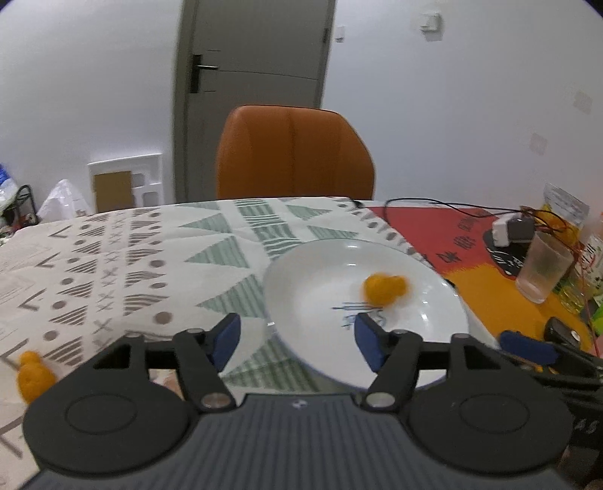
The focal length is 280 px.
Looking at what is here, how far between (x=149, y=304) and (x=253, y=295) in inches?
4.32

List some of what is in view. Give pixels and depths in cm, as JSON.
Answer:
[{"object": "white plate", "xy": [302, 287], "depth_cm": 28.8}]

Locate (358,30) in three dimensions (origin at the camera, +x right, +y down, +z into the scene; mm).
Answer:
(314, -1157, 1104)

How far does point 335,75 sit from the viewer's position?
1381mm

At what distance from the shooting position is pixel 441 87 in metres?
0.79

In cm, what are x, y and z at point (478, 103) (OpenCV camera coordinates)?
(57.5, -47.3, 67.0)

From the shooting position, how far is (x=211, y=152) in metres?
1.51

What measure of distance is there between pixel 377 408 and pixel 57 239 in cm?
47.4

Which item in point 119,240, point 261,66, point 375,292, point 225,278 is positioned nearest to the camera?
point 375,292

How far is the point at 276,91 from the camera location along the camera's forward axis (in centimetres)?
144.5

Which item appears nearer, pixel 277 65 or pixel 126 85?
pixel 126 85

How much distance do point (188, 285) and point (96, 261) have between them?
14.3cm

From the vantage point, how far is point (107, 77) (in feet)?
3.34

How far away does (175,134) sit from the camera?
136.8 centimetres

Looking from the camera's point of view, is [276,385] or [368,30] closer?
[276,385]

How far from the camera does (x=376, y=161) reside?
4.008 feet

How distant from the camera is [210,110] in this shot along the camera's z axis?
1375 millimetres

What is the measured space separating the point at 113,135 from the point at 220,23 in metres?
0.86
